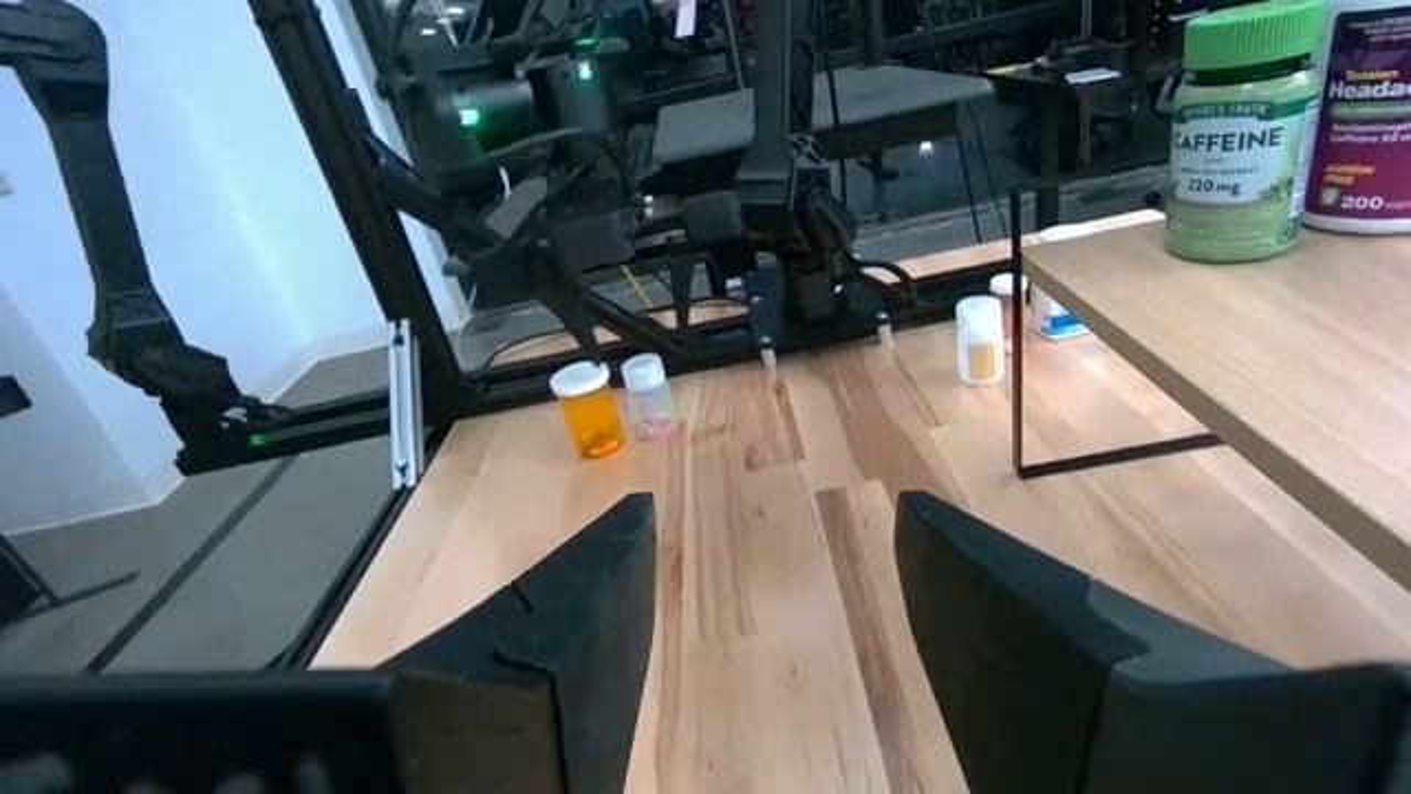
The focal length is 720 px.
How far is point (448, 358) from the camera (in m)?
0.68
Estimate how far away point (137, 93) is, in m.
2.53
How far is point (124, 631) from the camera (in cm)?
182.3
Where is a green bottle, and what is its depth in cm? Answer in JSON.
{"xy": [1251, 87], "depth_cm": 28.0}
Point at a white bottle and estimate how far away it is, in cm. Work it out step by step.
Pixel: (977, 309)
Opposite edges: (981, 296), (981, 384)
Apparent span = 384 − 296 = 88 px
Physical span ≈ 6.8 cm
Distance from the camera = focal length × physical span ÷ apparent span = 720 × 6.8 ÷ 88 = 55.6 cm
